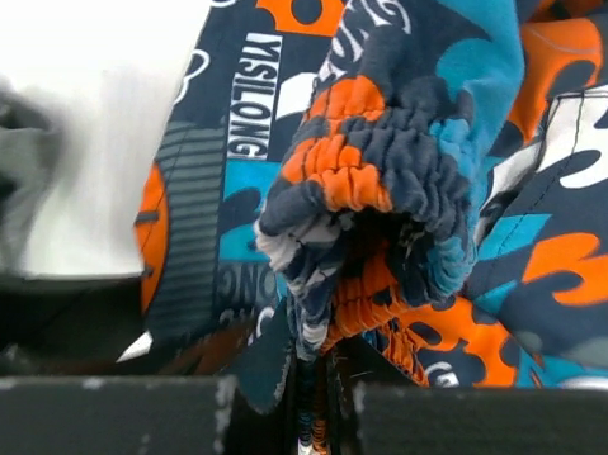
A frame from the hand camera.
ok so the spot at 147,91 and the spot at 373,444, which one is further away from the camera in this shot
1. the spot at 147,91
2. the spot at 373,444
1
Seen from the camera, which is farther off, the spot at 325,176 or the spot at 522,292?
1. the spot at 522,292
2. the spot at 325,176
1
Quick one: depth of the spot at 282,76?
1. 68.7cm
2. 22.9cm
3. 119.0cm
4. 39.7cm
2
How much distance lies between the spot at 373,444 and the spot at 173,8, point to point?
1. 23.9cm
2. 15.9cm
1
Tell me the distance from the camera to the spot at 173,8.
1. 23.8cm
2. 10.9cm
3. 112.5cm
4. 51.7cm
1
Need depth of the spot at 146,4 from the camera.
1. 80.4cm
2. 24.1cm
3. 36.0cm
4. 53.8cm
2
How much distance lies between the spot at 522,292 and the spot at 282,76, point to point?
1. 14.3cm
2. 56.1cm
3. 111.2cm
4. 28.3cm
1
